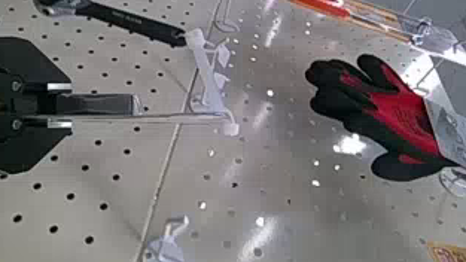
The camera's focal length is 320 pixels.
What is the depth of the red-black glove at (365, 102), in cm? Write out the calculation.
True span ≈ 14.8 cm
Opposite edges: (327, 62), (434, 174)
Span in pixels = √((434 - 327)² + (174 - 62)²) = 155 px
Distance from the camera = focal length × true span / span in pixels = 320 × 14.8 / 155 = 30.6 cm
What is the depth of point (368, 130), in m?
0.28
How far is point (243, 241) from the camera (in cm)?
28.2
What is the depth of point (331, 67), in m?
0.31
